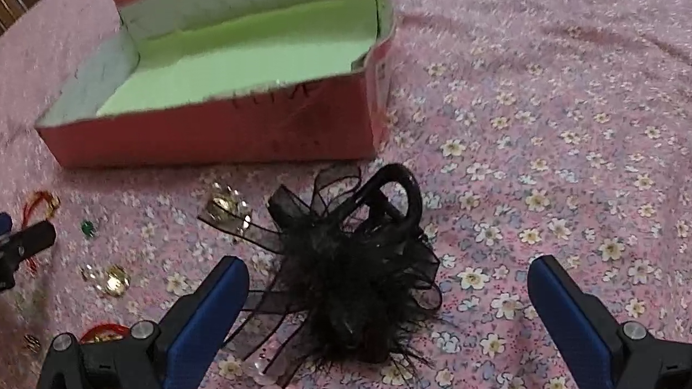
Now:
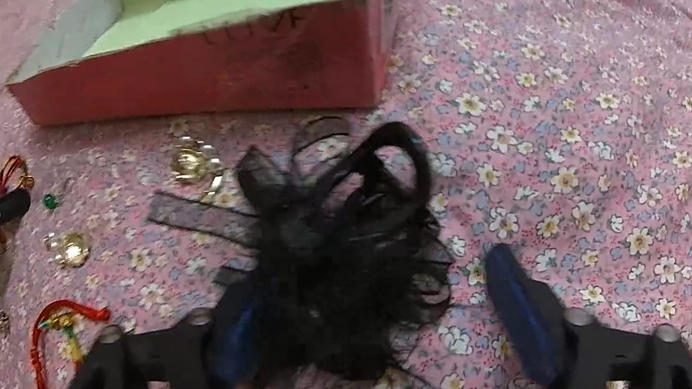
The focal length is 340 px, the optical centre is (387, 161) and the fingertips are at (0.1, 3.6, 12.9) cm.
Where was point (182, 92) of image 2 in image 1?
[210, 146]
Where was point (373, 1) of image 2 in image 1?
[370, 73]
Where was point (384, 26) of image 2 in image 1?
[379, 90]
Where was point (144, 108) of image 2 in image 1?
[175, 158]
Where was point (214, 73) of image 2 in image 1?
[239, 131]
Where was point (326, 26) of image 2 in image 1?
[332, 96]
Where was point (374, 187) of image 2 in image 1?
[378, 218]
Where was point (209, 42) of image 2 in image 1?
[236, 107]
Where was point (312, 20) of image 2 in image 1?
[321, 91]
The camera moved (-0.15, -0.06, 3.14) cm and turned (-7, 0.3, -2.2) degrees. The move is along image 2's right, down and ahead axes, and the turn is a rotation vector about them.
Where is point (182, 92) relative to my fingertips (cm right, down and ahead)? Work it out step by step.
In image 1: (210, 146)
Lens distortion: too large to triangulate
Depth by eye ≈ 13.0 cm
Right of the camera ≈ -9.2 cm
Down from the camera ≈ -3.1 cm
From the fingertips = (right, down, depth) - fingertips = (-9.2, -3.1, 13.0) - (0.1, 3.6, 12.9) = (-9.3, -6.7, 0.1) cm
Between the fingers? no
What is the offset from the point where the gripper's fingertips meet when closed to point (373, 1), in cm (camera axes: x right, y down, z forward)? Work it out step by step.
In image 1: (370, 73)
Lens distortion: too large to triangulate
Depth by eye ≈ 11.3 cm
Right of the camera ≈ -0.5 cm
Down from the camera ≈ -5.8 cm
From the fingertips = (right, down, depth) - fingertips = (-0.5, -5.8, 11.3) - (0.1, 3.6, 12.9) = (-0.6, -9.4, -1.6) cm
Between the fingers? no
